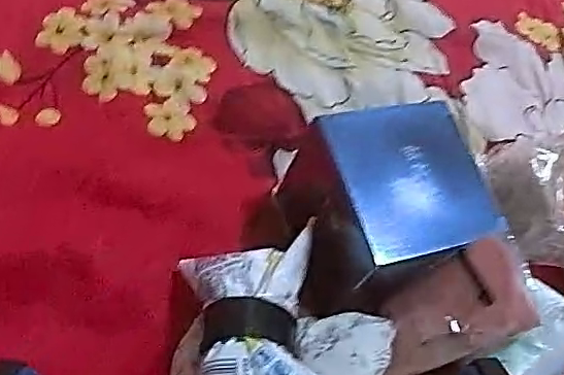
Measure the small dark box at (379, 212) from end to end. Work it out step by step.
True size: about 7.9 cm
Edges: (331, 114), (412, 277)
Apparent size = sqrt((412 - 331)^2 + (277 - 114)^2) = 182 px
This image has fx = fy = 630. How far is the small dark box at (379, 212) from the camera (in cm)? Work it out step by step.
Depth = focal length * true size / apparent size = 630 * 7.9 / 182 = 27.3 cm
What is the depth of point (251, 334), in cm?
23.8
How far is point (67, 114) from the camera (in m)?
0.30
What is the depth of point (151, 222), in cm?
29.2
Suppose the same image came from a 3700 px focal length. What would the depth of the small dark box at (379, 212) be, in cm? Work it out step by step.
Depth = focal length * true size / apparent size = 3700 * 7.9 / 182 = 160.6 cm
